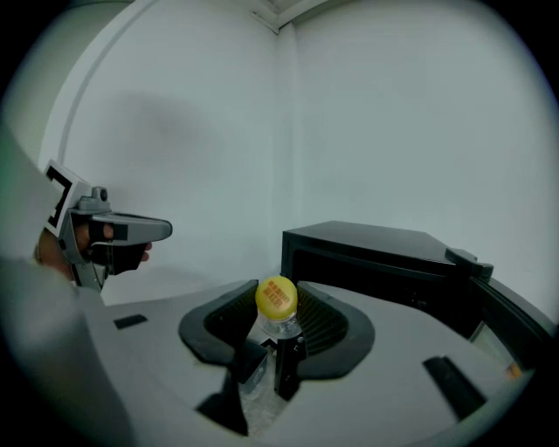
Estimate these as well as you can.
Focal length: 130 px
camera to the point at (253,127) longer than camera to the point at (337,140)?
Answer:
Yep.
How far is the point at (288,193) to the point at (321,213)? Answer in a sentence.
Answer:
I'd say 7.7 inches.
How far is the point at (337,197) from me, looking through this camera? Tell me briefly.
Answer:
21.8 inches from the camera.
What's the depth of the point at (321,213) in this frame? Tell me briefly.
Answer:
23.9 inches, roughly.
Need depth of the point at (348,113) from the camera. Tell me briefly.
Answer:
18.0 inches.
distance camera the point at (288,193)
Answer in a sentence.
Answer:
The camera is 26.1 inches from the point at (288,193).
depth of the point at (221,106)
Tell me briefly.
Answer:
Approximately 18.0 inches.
